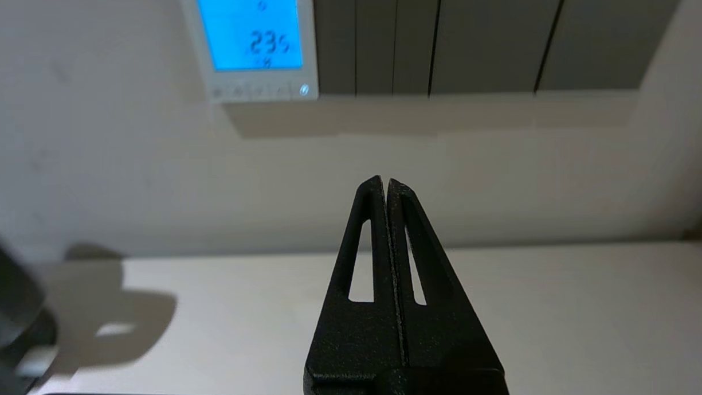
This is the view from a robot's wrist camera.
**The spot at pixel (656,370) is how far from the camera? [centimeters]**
30.1

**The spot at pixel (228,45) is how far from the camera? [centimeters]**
26.9

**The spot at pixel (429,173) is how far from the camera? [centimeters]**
36.8

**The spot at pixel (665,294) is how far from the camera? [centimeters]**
35.7

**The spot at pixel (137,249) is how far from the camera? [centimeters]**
43.4

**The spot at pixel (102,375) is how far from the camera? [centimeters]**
30.6

